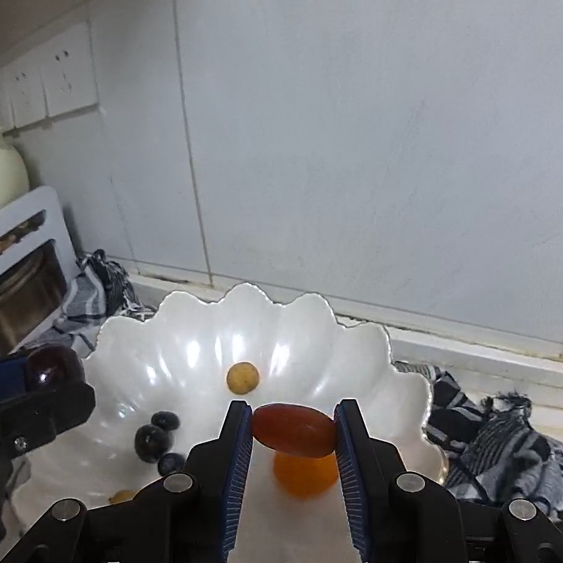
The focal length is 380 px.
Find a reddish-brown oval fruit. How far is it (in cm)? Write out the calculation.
Location: (299, 430)
Edges: (290, 454), (298, 405)
Apparent size = sqrt((298 - 290)**2 + (454 - 405)**2) = 50 px
Real size ~ 1.6 cm
Distance = focal length * real size / apparent size = 380 * 1.6 / 50 = 12.2 cm
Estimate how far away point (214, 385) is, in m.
0.319
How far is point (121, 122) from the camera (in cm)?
30.4
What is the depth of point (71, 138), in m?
0.336
